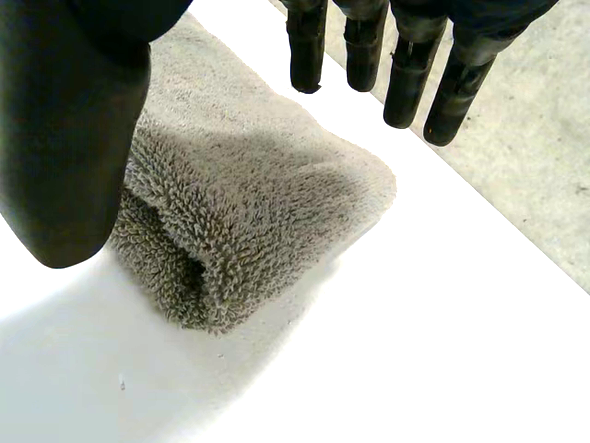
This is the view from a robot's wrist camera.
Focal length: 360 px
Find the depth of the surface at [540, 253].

58.2 centimetres

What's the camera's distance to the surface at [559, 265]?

59.4 centimetres

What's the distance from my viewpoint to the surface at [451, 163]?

64.3 centimetres

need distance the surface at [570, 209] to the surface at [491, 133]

17.0 centimetres

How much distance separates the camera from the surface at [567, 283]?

55.8 centimetres

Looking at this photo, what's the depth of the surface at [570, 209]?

57.0 centimetres

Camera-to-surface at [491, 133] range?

59.9 centimetres

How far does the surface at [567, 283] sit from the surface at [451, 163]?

26.0 centimetres

